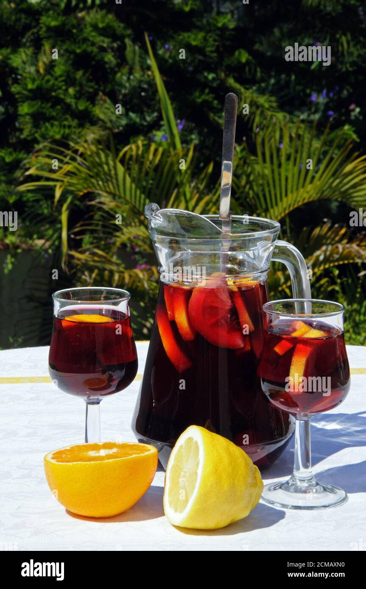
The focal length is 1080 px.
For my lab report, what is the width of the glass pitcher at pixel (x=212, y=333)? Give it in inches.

around 4.8 inches

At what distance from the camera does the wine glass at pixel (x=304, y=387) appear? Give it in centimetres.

around 76.1 centimetres

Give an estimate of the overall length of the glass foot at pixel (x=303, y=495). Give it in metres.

around 0.062 metres

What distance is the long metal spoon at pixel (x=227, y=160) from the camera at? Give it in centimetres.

around 80.7 centimetres

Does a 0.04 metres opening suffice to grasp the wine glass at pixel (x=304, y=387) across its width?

no

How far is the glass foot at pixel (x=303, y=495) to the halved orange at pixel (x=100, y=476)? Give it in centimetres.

around 15.2 centimetres

